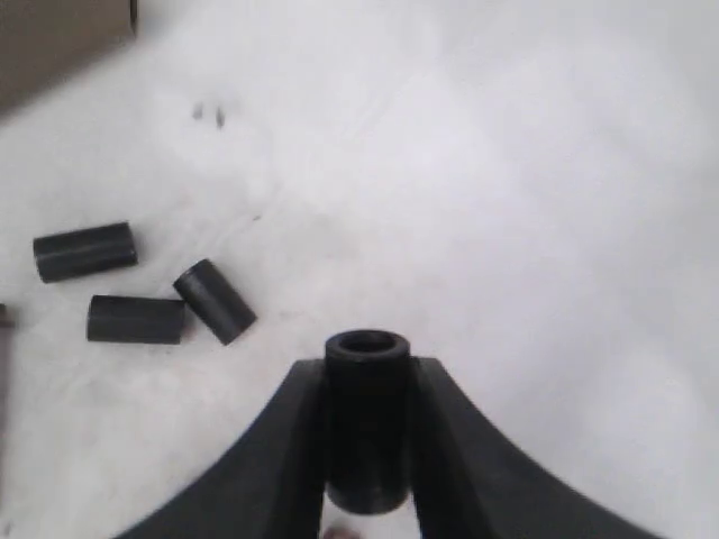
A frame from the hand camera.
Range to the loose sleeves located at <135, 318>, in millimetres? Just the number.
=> 253
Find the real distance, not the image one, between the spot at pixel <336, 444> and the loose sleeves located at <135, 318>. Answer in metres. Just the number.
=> 0.172
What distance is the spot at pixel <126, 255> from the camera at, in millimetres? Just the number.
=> 264
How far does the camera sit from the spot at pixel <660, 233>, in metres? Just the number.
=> 0.430
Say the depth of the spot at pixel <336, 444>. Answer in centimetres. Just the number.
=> 11.0
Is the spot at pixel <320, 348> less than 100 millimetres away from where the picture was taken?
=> Nope
